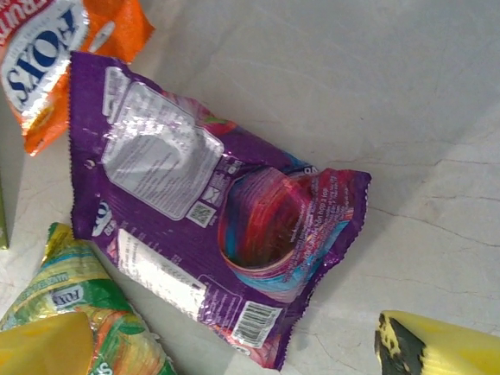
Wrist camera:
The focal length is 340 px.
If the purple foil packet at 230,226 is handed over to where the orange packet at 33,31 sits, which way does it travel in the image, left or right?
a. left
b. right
a.
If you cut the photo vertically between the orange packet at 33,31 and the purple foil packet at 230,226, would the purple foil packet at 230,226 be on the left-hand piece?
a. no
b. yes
a.
